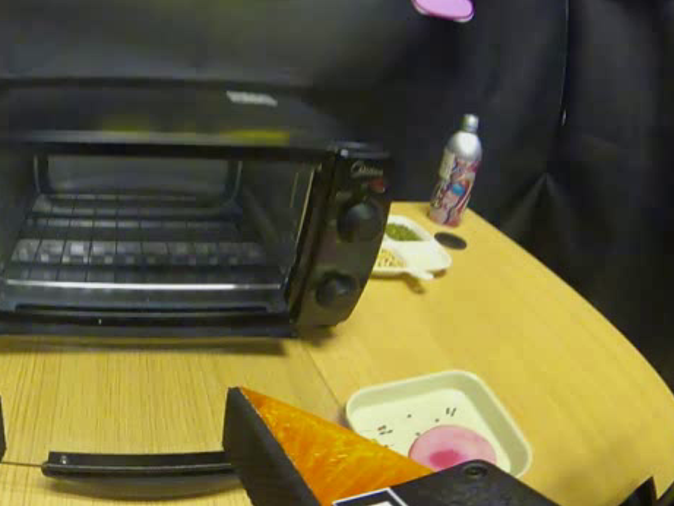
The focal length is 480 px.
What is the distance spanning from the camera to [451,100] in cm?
84.4

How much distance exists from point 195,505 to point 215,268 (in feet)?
0.744

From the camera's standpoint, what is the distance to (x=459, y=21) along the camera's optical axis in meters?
0.776

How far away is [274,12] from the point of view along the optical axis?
0.615 m

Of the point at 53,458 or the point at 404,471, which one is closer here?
the point at 404,471

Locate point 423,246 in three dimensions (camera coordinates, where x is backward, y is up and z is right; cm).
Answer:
(-59.1, 0.7, 11.2)

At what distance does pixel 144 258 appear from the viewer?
38.3cm

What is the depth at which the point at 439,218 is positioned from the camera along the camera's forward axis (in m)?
0.707

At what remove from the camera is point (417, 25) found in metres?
0.741

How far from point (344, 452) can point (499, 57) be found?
0.952 meters

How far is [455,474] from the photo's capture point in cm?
9.8

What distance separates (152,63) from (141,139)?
0.385 metres

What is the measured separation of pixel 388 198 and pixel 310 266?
8.3cm

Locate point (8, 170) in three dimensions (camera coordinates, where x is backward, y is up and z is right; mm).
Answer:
(-295, 73, -255)

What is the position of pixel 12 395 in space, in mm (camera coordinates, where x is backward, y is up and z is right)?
(-253, -123, -210)

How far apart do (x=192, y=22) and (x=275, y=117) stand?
32.6 cm

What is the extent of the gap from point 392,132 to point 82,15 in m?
0.552

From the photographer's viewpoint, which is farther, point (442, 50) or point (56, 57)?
point (442, 50)

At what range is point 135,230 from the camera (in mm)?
423

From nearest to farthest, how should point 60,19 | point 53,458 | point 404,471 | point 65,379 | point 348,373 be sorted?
point 404,471 → point 53,458 → point 65,379 → point 348,373 → point 60,19

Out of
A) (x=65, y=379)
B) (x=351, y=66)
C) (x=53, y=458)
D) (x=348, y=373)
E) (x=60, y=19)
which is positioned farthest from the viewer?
(x=351, y=66)

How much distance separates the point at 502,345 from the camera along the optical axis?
471mm
